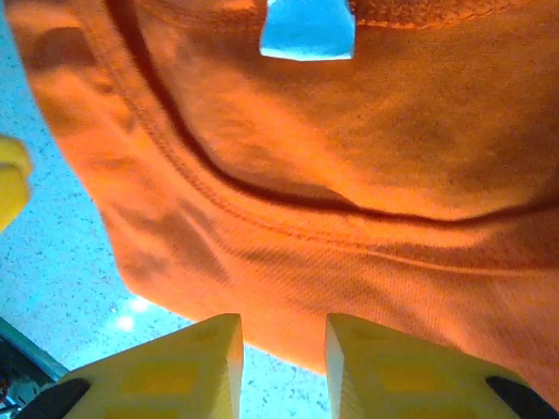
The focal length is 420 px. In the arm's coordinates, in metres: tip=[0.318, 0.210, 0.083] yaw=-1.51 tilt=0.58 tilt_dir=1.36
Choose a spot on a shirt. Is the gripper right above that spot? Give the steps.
Shirt: pixel (361, 133)
Spot straight below the gripper: (361, 251)
Offset right in the image ≈ 0.001 m
Offset up in the image ≈ 0.039 m
Image right, in the arm's axes = (cos(yaw), sin(yaw)) = (cos(-1.51), sin(-1.51)) = (0.061, -0.998)
Image up, in the arm's axes = (-sin(yaw), cos(yaw)) = (0.998, 0.061)
Move = offset right × image right + offset up × image up = 0.001 × (0.061, -0.998) + 0.039 × (0.998, 0.061) = (0.039, 0.001) m
New position = tip + move = (0.318, 0.210) + (0.039, 0.001) = (0.357, 0.211) m
Length of the move = √(0.039² + 0.001²) = 0.039 m
Lined up (within 0.02 m)? 0.039 ≥ 0.02, so no
